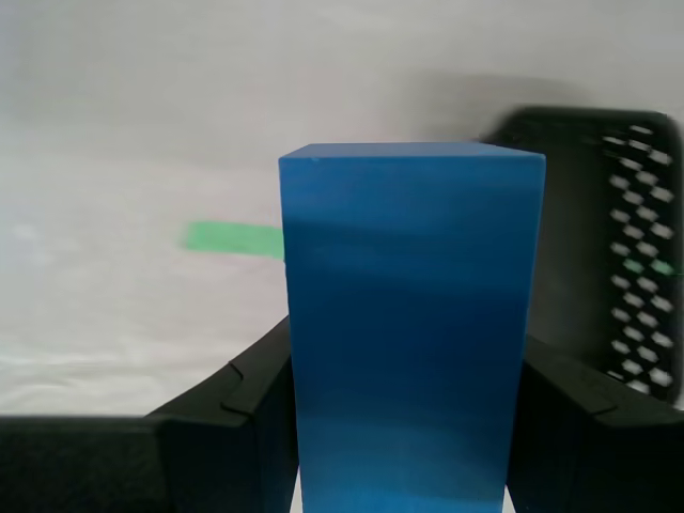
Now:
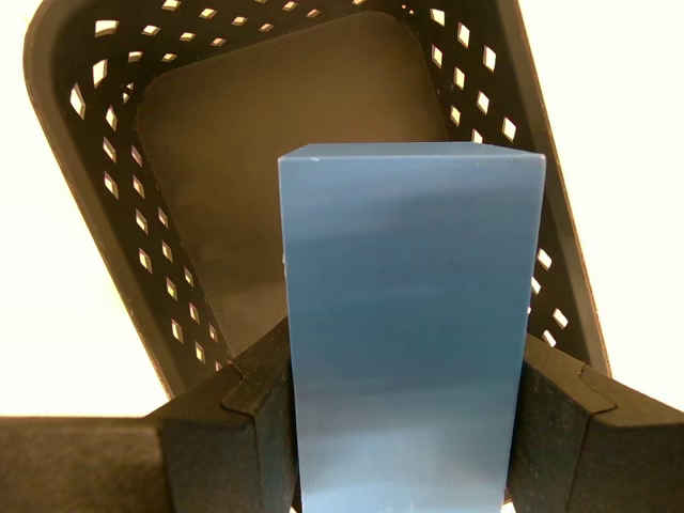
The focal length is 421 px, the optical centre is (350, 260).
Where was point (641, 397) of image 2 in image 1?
on the gripper
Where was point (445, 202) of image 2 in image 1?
moved
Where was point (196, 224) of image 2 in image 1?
hidden
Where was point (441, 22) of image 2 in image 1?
[629, 166]
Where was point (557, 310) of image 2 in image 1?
[658, 331]
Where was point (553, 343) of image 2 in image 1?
[647, 353]
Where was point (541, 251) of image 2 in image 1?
[658, 296]
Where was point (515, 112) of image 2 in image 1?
[667, 221]
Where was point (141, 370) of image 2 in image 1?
hidden
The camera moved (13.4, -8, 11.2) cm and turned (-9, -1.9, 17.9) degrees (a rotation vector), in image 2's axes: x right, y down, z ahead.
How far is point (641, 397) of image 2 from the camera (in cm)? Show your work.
Match in image 1: it moves with the camera, so can't triangulate
Depth ≈ 6.3 cm
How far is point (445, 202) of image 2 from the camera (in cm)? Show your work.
Match in image 1: it moved, so can't triangulate
Depth ≈ 6.6 cm
